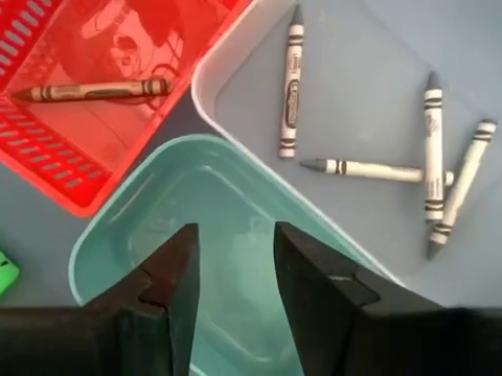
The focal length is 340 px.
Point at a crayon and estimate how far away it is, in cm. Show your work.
Pixel: (487, 126)
Edge pixels: (430, 258), (490, 120)
Size in pixels = sqrt((490 - 430)**2 + (258 - 120)**2) = 150 px
True size ~ 8.8 cm
Distance from the camera = focal length * true size / size in pixels = 340 * 8.8 / 150 = 19.9 cm
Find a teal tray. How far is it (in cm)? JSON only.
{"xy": [199, 184], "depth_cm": 20.9}
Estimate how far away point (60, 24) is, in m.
0.20
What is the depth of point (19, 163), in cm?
15.6
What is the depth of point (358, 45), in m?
0.20
